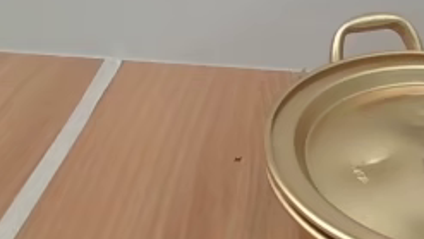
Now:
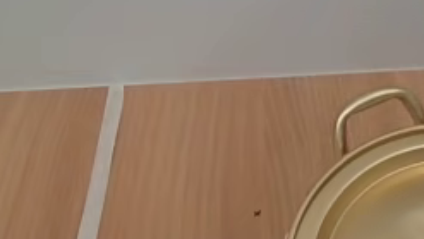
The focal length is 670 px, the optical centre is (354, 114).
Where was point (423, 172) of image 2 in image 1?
[417, 89]
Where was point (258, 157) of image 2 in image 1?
[245, 121]
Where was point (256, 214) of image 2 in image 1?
[237, 159]
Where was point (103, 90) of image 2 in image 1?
[99, 61]
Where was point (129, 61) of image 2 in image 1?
[131, 31]
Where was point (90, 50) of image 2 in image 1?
[95, 13]
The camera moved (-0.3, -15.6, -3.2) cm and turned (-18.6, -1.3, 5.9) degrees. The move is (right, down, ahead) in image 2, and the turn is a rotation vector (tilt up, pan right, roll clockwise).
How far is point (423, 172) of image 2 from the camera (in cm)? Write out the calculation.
Match in image 1: (417, 89)
Lens distortion: small
With the camera's turn undone = (417, 89) rotated by (18.6, 1.3, -5.9) degrees = (423, -148)
Shift in y = -148 - 172 = -320 px
Pixels from centre = -148 - 114 = -262 px
Depth = (focal length * move down - pixels from centre * move ahead) / shift = (670 * (-15.6) - (-262) * (-3.2)) / (-320) = (-10452 - 838.4) / (-320) = -11290.4 / (-320) = 35.3 cm
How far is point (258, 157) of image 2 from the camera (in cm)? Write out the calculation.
Match in image 1: (245, 121)
Lens distortion: small
With the camera's turn undone = (245, 121) rotated by (18.6, 1.3, -5.9) degrees = (246, -92)
Shift in y = -92 - 157 = -249 px
Pixels from centre = -92 - 114 = -206 px
Depth = (focal length * move down - pixels from centre * move ahead) / shift = (670 * (-15.6) - (-206) * (-3.2)) / (-249) = (-10452 - 659.2) / (-249) = -11111.2 / (-249) = 44.6 cm
